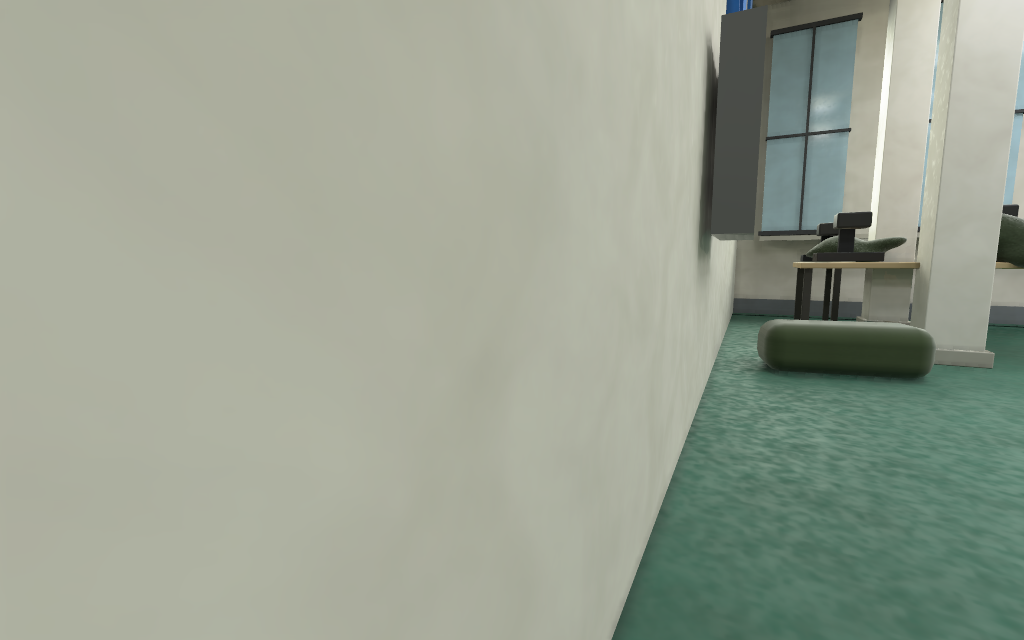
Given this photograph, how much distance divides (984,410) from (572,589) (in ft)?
9.676

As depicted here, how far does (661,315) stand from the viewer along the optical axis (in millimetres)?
1305

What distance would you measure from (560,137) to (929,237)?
4352 mm

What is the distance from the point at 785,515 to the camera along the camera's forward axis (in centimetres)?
143.6

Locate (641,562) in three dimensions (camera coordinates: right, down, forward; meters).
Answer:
(0.338, 0.634, 1.213)

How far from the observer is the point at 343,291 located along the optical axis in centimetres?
27.9

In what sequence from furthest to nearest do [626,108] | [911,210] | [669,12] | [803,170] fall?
[803,170] → [911,210] → [669,12] → [626,108]

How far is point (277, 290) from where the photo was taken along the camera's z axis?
240mm

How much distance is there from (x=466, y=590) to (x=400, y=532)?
0.135 m

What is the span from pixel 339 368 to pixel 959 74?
481.5 centimetres

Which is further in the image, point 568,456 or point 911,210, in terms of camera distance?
point 911,210

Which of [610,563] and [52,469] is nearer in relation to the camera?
[52,469]

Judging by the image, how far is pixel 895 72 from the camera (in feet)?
16.095

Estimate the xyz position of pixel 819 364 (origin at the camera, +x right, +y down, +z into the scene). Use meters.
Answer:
(2.091, 0.303, 3.157)

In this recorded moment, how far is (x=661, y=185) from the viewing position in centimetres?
119.7

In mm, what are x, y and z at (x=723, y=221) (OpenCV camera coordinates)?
(920, -428, 2019)

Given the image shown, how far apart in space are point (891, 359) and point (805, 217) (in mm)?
4236

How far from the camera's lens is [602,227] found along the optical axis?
750 millimetres

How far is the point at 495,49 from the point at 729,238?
232.0 centimetres

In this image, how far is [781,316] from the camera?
6573 millimetres

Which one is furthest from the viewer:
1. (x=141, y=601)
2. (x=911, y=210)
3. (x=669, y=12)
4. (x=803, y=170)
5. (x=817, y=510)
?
(x=803, y=170)

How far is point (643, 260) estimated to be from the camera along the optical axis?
1048 millimetres

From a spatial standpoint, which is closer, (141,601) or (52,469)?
(52,469)
